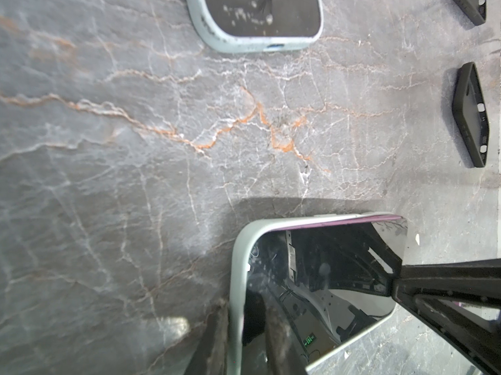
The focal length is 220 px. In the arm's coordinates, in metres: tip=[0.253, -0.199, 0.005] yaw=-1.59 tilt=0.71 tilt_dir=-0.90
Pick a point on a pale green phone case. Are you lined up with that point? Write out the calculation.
Pale green phone case: at (236, 268)
Spot straight below the gripper: (240, 317)
Gap right in the image ~ -0.001 m
Gap up in the image ~ 0.019 m
Image right, in the arm's axes = (cos(yaw), sin(yaw)) = (cos(-1.59), sin(-1.59)) = (-0.019, -1.000)
Image up, in the arm's axes = (-sin(yaw), cos(yaw)) = (1.000, -0.019)
Move = gap right * image right + gap up * image up = -0.001 * (-0.019, -1.000) + 0.019 * (1.000, -0.019) = (0.019, 0.001) m
Goal = tip + move = (0.253, -0.199) + (0.019, 0.001) = (0.272, -0.198) m
Distance to move = sqrt(0.019**2 + 0.001**2) = 0.019 m
Lined up (within 0.02 m)? 0.019 < 0.02, so yes
